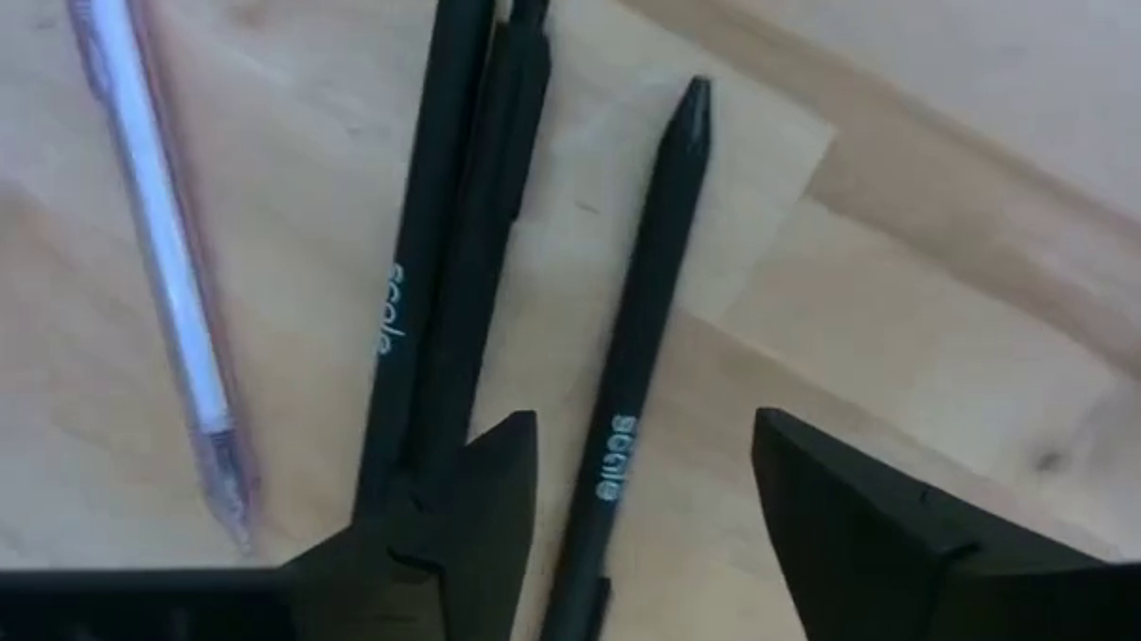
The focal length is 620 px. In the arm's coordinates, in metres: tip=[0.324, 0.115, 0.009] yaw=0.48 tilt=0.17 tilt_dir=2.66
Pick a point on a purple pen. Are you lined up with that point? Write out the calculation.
Purple pen: at (161, 246)
Spot straight below the gripper: (662, 414)
Gap right in the image ≈ -0.097 m
Gap up in the image ≈ 0.034 m
Image right, in the arm's axes = (cos(yaw), sin(yaw)) = (cos(0.48), sin(0.48)) = (0.887, 0.462)
Image up, in the arm's axes = (-sin(yaw), cos(yaw)) = (-0.462, 0.887)
Move = gap right × image right + gap up × image up = -0.097 × (0.887, 0.462) + 0.034 × (-0.462, 0.887) = (-0.102, -0.015) m
New position = tip + move = (0.324, 0.115) + (-0.102, -0.015) = (0.222, 0.100) m
Length of the move = √((-0.102)² + (-0.015)²) = 0.103 m
Lined up (within 0.02 m)? 0.103 ≥ 0.02, so no
